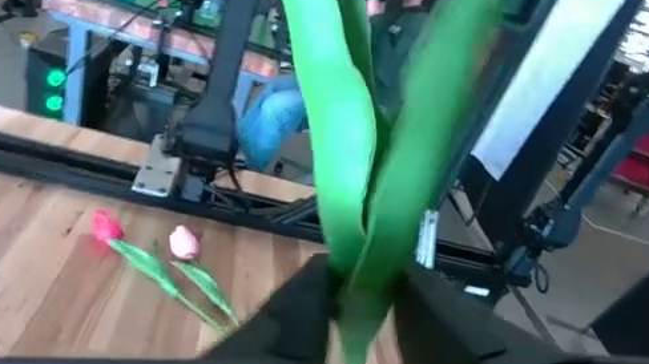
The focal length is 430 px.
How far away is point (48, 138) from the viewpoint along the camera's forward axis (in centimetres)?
69.4

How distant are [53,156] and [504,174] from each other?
2.61 metres

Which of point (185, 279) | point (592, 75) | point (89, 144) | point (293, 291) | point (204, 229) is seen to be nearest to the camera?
point (293, 291)

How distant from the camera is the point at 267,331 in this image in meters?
0.06

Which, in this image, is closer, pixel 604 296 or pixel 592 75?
pixel 592 75

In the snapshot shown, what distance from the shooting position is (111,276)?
1.644 feet

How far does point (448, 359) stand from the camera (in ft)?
0.21

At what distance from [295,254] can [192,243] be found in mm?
166

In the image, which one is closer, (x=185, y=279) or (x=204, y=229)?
(x=185, y=279)

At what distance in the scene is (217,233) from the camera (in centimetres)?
64.0

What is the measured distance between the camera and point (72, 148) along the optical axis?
66.4cm

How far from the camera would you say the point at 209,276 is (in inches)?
20.99

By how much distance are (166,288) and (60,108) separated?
1.86 meters

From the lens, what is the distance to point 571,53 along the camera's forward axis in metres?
2.36

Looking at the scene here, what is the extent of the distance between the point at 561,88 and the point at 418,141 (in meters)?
2.68

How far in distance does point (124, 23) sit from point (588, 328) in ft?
9.03

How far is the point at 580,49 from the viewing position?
2296 mm

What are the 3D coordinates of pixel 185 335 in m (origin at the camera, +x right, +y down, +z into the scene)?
(-0.153, 0.169, 0.467)

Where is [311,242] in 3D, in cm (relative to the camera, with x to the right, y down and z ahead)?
(-2.1, 10.0, 70.5)

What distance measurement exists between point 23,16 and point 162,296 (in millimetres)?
4168

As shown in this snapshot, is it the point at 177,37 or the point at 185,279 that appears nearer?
the point at 185,279

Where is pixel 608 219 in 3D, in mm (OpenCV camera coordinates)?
(2698, 361, 4038)

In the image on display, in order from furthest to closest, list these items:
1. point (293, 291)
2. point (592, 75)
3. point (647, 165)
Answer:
point (647, 165), point (592, 75), point (293, 291)
